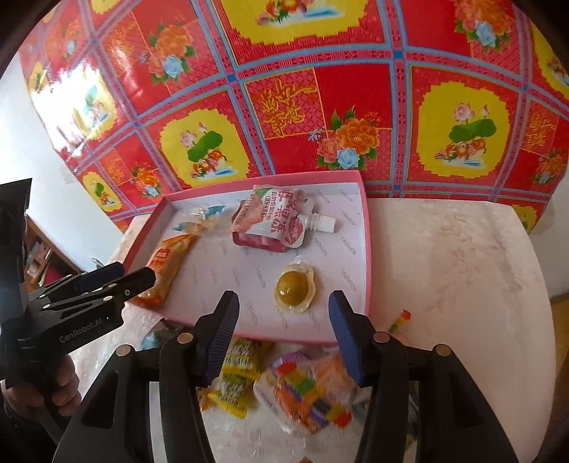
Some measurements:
- What is the maximum extent of the pink spouted jelly pouch? Use millimetres. Leave out the unit.
= 98
- The yellow packet at (232, 394) from the pink spouted jelly pouch at (273, 220), distance? Use millimetres. Leave out the unit.
= 152
- How wide is the pink spouted jelly pouch, for grasping purposes? Use millimetres. Leave out the unit.
= 67
